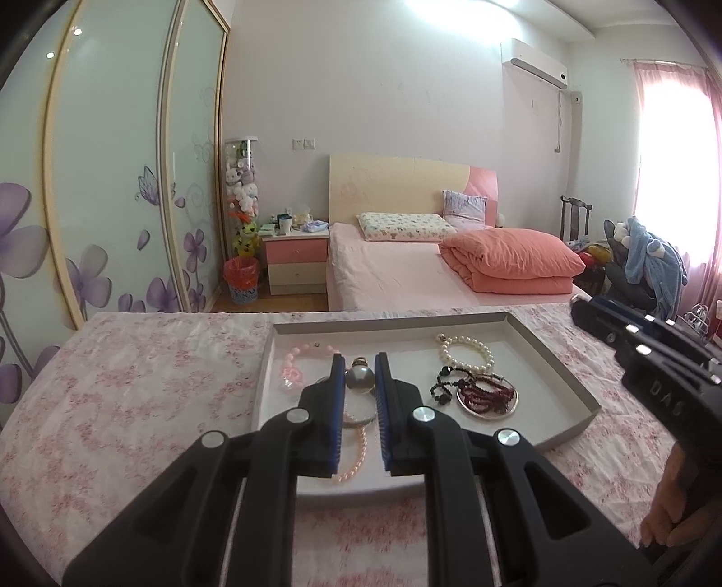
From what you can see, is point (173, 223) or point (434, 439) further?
point (173, 223)

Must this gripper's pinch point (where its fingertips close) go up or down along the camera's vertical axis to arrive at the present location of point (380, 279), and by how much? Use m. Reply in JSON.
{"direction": "up", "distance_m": 0.104}

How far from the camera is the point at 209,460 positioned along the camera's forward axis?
0.05 meters

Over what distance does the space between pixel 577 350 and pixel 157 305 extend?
155.9 cm

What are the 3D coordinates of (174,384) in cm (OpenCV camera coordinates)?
(-20.8, 10.1, 25.0)

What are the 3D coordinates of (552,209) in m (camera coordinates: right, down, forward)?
(2.132, -0.947, 2.428)

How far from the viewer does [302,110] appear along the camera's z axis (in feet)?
5.78

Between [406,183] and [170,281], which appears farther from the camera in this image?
[406,183]

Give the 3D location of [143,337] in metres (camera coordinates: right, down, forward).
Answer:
(-0.321, 0.063, 0.315)

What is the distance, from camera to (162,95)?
0.85 metres

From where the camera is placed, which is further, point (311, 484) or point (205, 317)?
point (205, 317)

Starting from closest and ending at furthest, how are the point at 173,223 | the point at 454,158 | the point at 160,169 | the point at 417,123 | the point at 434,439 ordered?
1. the point at 434,439
2. the point at 160,169
3. the point at 173,223
4. the point at 417,123
5. the point at 454,158

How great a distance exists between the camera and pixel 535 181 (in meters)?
2.27

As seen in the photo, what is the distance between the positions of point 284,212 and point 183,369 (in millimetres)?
1974

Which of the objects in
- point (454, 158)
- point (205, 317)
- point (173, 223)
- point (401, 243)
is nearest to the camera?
point (205, 317)

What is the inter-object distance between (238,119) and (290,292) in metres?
1.45

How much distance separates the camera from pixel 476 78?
1.76m

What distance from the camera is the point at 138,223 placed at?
3.046 feet

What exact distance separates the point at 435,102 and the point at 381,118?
504 mm

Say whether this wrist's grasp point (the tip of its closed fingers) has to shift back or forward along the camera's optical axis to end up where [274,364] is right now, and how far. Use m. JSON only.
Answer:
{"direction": "forward", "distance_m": 0.160}

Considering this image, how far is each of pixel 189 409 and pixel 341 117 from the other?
219.1cm

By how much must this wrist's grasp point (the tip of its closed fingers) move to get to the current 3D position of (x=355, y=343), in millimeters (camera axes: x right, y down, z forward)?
(-5, 24, 200)

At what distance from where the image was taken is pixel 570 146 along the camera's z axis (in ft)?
6.92

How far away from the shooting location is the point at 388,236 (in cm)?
177.1

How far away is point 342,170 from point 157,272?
4.860 ft

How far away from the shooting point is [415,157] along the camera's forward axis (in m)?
2.05

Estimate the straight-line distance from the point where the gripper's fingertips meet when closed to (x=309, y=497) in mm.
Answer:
100
